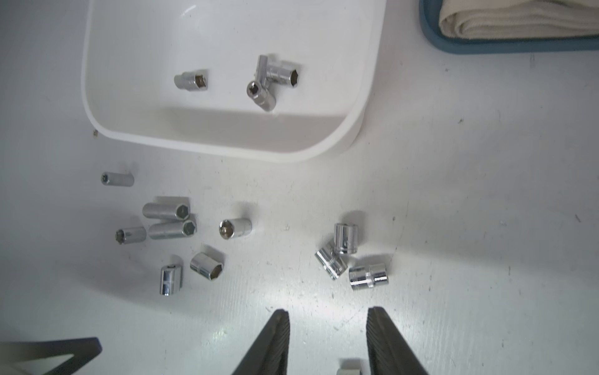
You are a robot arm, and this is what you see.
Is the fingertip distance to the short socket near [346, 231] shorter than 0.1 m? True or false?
true
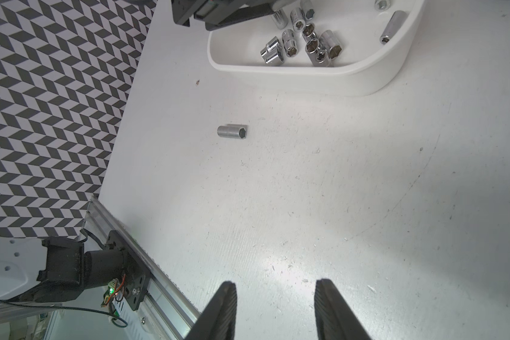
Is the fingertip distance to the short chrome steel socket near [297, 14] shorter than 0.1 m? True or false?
false
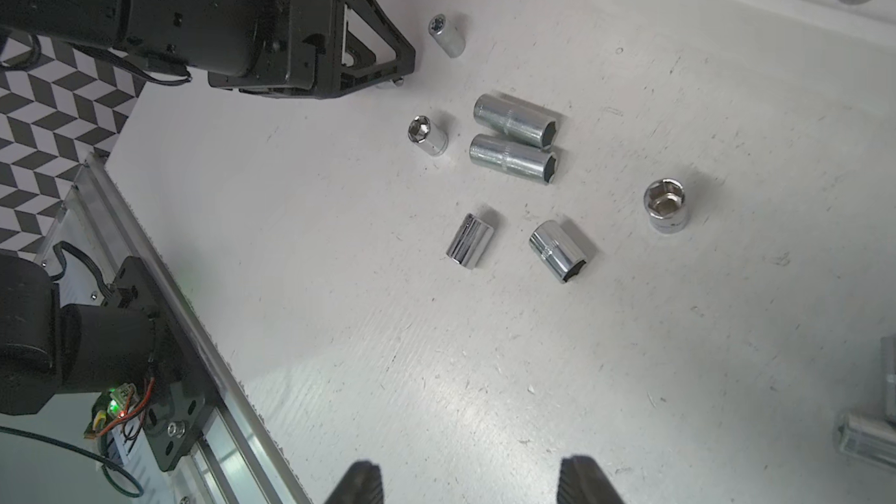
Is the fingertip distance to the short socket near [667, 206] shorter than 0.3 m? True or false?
true
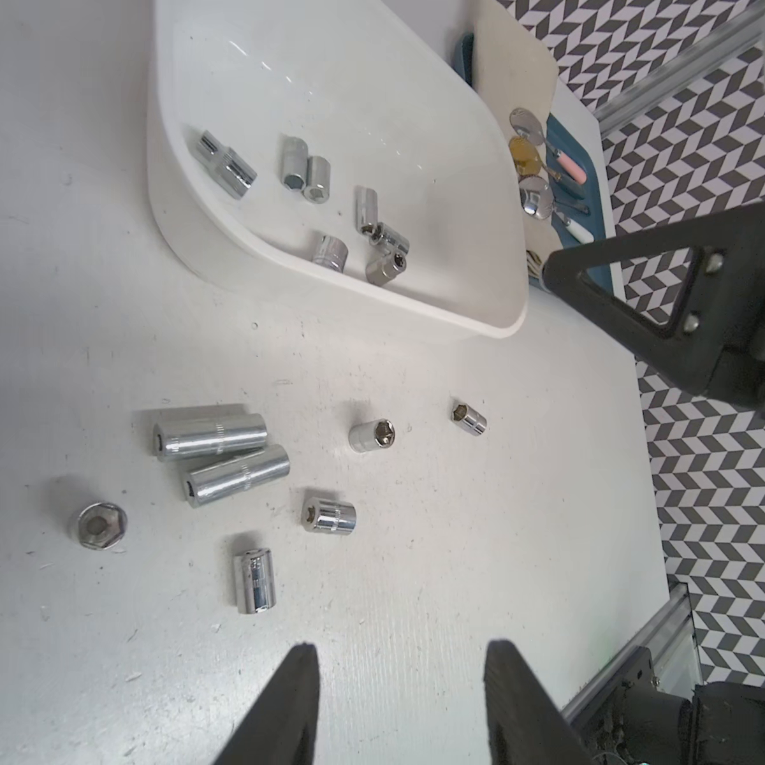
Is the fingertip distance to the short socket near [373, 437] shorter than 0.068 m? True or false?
false
